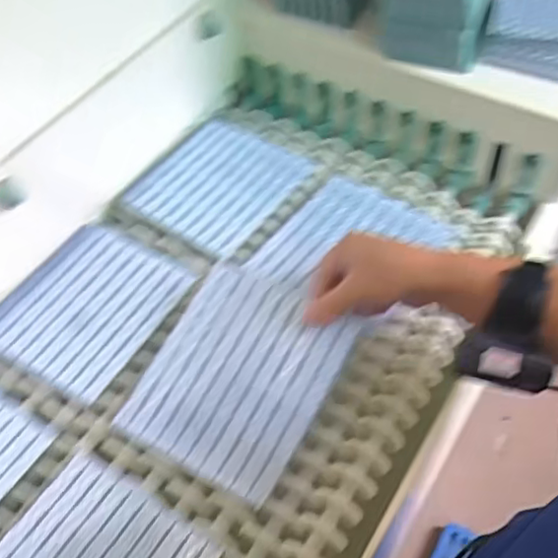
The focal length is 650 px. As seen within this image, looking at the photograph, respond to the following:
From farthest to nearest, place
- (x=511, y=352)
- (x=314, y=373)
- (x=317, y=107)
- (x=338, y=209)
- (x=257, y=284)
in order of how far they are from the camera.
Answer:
1. (x=317, y=107)
2. (x=338, y=209)
3. (x=257, y=284)
4. (x=314, y=373)
5. (x=511, y=352)

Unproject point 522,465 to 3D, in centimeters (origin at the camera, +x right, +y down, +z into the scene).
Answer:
(55.6, 42.7, 146.6)

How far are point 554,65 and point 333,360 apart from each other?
0.392 meters

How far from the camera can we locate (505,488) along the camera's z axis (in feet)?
4.827

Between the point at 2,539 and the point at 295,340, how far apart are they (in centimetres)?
27.5

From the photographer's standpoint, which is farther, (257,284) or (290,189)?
(290,189)

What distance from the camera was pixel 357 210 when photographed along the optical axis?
0.691m

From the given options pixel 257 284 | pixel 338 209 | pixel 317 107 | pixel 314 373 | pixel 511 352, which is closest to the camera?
pixel 511 352

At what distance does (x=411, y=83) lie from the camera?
69.9 cm

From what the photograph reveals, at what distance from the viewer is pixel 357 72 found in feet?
2.398

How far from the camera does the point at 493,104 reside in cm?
65.6

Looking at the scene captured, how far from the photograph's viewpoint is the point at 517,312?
1.598ft

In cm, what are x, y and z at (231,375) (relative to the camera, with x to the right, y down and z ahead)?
(-4.0, 8.2, 56.0)

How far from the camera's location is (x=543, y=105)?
644 millimetres

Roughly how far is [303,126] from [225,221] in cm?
18.1

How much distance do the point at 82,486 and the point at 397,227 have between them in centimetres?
38.7

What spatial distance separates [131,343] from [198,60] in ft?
1.133

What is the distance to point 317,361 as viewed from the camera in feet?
1.813

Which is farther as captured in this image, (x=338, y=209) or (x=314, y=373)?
(x=338, y=209)

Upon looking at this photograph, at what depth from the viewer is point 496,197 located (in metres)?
0.736

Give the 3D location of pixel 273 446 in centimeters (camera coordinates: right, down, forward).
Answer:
(-0.4, 13.5, 52.6)

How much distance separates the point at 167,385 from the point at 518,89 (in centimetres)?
45.6

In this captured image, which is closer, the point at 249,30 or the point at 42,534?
the point at 42,534
